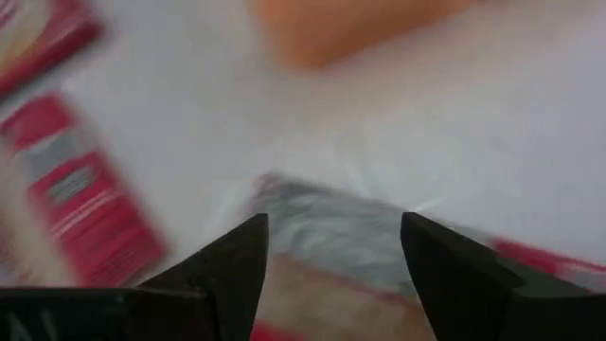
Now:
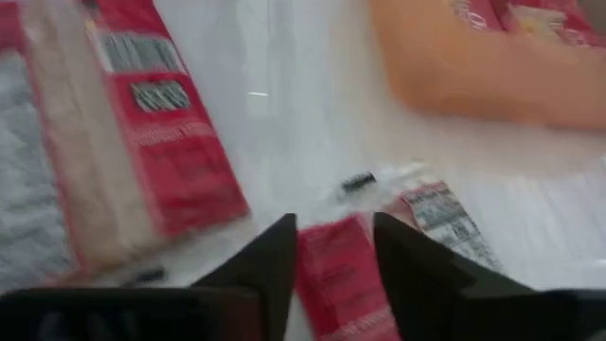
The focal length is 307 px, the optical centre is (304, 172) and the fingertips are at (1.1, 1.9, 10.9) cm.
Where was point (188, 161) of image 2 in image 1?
[98, 230]
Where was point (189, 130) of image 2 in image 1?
[95, 203]
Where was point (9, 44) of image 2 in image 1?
out of view
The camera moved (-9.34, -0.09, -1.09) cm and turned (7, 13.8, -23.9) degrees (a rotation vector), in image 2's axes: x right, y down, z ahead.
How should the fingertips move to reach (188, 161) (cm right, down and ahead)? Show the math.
In image 1: (98, 230)
Lens distortion: small
Corrected for the turn = (98, 230) rotated by (-7, -13.8, 23.9) degrees = (-53, 157)
Shift in x = -53 - 188 = -241 px
Pixels from centre = -53 - 304 = -357 px
Depth = (focal length · move right - pixels from centre · move ahead) / shift = (307 · (-9.34) - (-357) · (-1.09)) / (-241) = (-2867.38 - 389.13) / (-241) = -3256.51 / (-241) = 13.5 cm
Right of the camera = (x - centre x) · depth / focal length = (188 - 304) · 13.5 / 307 = -5.1 cm
Down from the camera = (y - centre y) · depth / focal length = (161 - 172) · 13.5 / 307 = -0.5 cm
Offset = (right, down, depth) - fingertips = (-5.1, -0.5, 13.5) - (1.1, 1.9, 10.9) = (-6.2, -2.4, 2.6) cm
Between the fingers? no
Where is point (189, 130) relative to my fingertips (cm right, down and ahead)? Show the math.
In image 1: (95, 203)
Lens distortion: small
Corrected for the turn = (95, 203) rotated by (-7, -13.8, 23.9) degrees = (-38, 125)
Shift in x = -38 - 189 = -227 px
Pixels from centre = -38 - 304 = -342 px
Depth = (focal length · move right - pixels from centre · move ahead) / shift = (307 · (-9.34) - (-342) · (-1.09)) / (-227) = (-2867.38 - 372.78) / (-227) = -3240.16 / (-227) = 14.3 cm
Right of the camera = (x - centre x) · depth / focal length = (189 - 304) · 14.3 / 307 = -5.4 cm
Down from the camera = (y - centre y) · depth / focal length = (130 - 172) · 14.3 / 307 = -2.0 cm
Offset = (right, down, depth) - fingertips = (-5.4, -2.0, 14.3) - (1.1, 1.9, 10.9) = (-6.5, -3.9, 3.4) cm
Between the fingers? no
